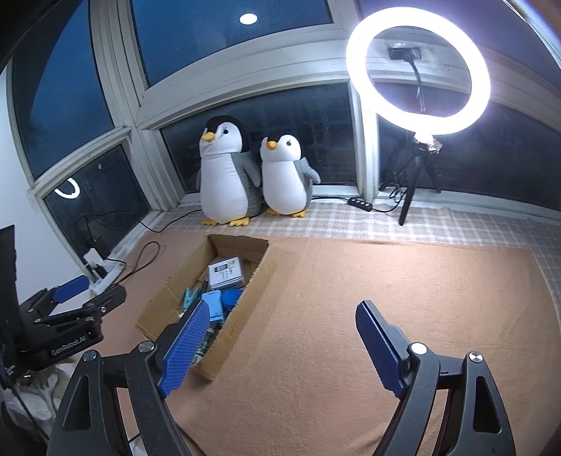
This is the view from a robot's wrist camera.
What is the Euclidean distance between the point at 189,387 and the point at 412,323?
[A] 367 millimeters
[B] 194 millimeters
A
I'm trying to tell which is farther from the camera, the point at 189,387 or the point at 330,84.
[A] the point at 189,387
[B] the point at 330,84
B
Distance of the point at 412,323 from the lens?
[A] 275 millimeters
[B] 654 millimeters
[C] 424 millimeters
[D] 178 millimeters
A
I'm trying to tell which is farther from the camera, the point at 251,428 or the point at 454,219.
[A] the point at 454,219
[B] the point at 251,428
A
